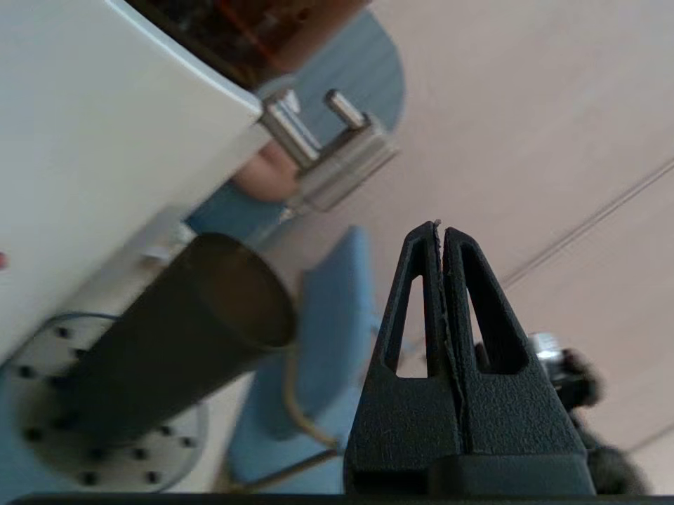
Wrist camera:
Operator: 9 centimetres wide hole, the cup located at <175, 337> pass or not
Answer yes or no.
Robot: yes
Operator: What's the biggest dimension of the cup located at <175, 337>? In centimeters, please. A rough figure will do. Don't use digits.
Robot: fourteen centimetres
Operator: Estimate the real-world distance between the tap located at <336, 158> and the cup located at <175, 337>. In centimeters, please. A rough figure will do. Don't use digits.
Robot: twelve centimetres
Operator: How far does the camera sit from the cup located at <175, 337>? In centimeters, please. A rough figure will do. Don't use digits.
Robot: twenty-three centimetres
